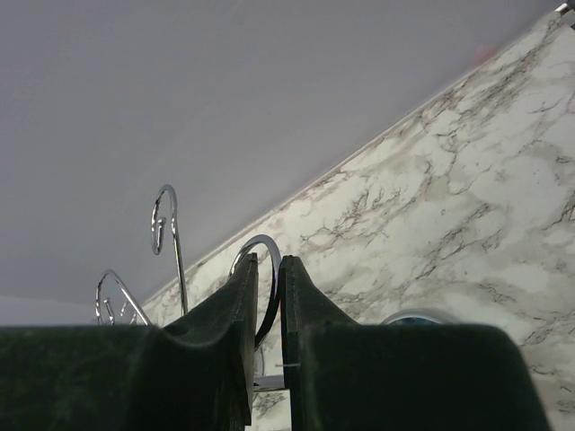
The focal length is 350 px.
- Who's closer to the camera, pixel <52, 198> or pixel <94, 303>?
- pixel <52, 198>
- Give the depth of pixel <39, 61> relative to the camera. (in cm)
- around 40.6 cm
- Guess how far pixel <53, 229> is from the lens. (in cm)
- around 67.7 cm
